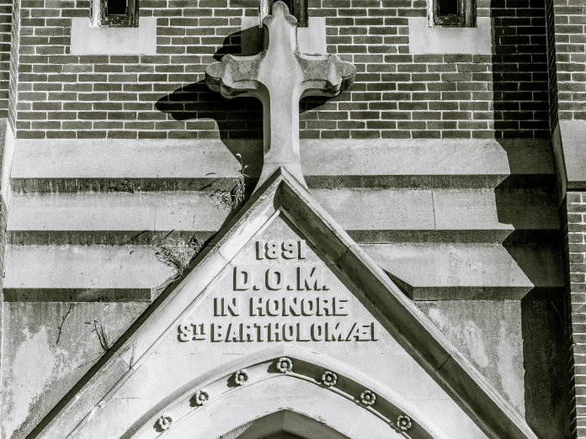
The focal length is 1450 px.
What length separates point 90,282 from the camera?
1036cm

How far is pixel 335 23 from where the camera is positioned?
11308mm

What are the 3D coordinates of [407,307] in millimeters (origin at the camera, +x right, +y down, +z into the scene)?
(796, 610, 10046)

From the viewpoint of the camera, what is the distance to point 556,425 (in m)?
10.1

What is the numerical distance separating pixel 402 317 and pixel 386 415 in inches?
27.5

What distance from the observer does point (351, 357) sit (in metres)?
10.0

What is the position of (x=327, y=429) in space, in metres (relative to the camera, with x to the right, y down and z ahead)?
(0.24, 1.44, 9.91)

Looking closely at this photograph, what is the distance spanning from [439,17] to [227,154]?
2.06 m

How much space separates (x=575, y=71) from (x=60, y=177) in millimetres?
3925

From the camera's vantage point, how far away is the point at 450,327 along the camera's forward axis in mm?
10306

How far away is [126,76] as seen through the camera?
11115 millimetres

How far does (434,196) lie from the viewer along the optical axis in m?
10.8

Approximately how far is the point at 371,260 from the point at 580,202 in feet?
5.16

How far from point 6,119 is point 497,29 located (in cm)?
385

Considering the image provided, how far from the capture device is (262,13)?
11.4 m

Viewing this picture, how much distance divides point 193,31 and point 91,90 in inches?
36.2

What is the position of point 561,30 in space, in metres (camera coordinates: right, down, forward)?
(2.02, -1.43, 10.95)

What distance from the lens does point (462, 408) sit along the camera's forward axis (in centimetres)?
993
